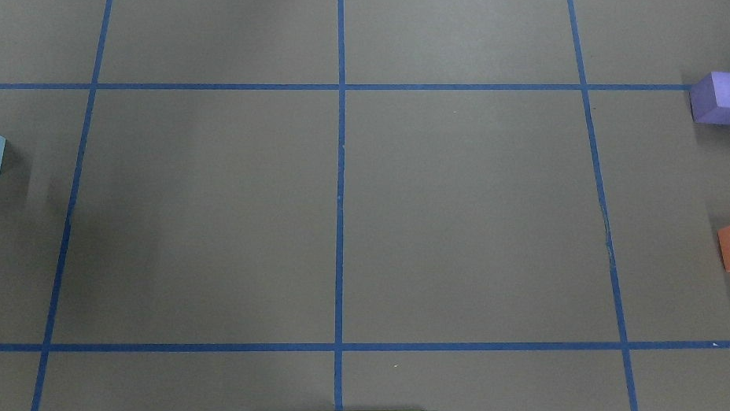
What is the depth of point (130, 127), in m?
0.868
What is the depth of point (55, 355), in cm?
74.8
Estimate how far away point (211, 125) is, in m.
0.873
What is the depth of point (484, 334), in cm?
76.6
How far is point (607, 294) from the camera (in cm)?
79.1
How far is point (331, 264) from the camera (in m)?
0.795
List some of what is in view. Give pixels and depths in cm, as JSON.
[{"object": "purple foam block", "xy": [727, 98], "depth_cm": 83.2}]
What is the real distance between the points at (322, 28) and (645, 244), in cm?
61.0
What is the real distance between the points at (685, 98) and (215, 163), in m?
0.765
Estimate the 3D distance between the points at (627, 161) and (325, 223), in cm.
48.0
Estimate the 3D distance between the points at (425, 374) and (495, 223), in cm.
23.9
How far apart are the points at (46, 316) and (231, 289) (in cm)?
25.5
